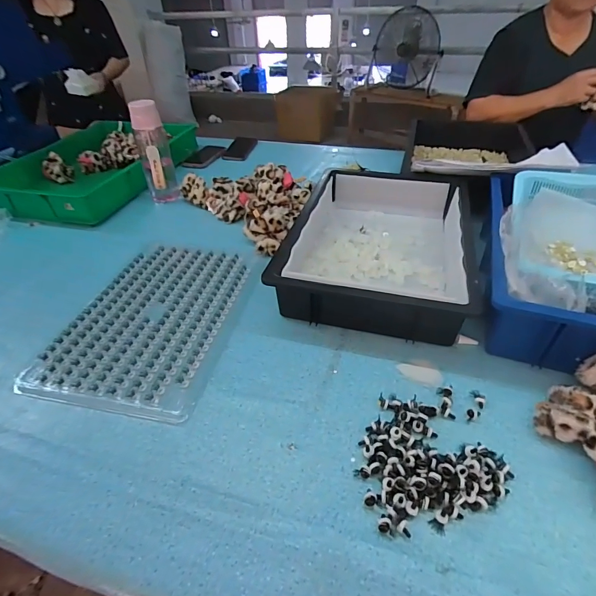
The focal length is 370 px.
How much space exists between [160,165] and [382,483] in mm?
834

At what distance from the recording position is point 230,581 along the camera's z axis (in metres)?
0.348

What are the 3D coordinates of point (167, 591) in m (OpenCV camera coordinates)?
(-0.120, 0.270, 0.347)

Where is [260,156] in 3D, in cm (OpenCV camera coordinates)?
(-11.8, -45.0, 116.6)

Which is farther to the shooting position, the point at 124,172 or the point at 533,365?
the point at 124,172

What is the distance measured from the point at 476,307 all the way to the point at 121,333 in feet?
1.748

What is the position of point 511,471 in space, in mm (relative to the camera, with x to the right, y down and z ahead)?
(236, 192, 412)

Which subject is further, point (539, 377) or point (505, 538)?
point (539, 377)

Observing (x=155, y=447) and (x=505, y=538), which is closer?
(x=505, y=538)

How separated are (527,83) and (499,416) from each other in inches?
47.26

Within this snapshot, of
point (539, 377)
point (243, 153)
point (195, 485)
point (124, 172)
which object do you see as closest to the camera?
point (195, 485)

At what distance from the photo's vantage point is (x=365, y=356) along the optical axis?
55.0cm

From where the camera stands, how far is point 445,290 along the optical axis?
631 mm

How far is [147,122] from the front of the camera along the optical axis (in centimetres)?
85.8

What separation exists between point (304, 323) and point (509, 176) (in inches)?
19.95

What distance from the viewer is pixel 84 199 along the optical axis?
2.825ft

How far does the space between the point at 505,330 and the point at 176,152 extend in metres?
0.954

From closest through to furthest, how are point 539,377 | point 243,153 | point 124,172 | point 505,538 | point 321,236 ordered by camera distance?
point 505,538 → point 539,377 → point 321,236 → point 124,172 → point 243,153

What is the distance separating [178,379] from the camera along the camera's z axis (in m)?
0.515

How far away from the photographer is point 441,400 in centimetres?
47.9

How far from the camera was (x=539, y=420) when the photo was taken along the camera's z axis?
1.444ft

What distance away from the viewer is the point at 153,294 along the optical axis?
0.666 m

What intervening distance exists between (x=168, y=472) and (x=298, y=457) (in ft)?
0.485
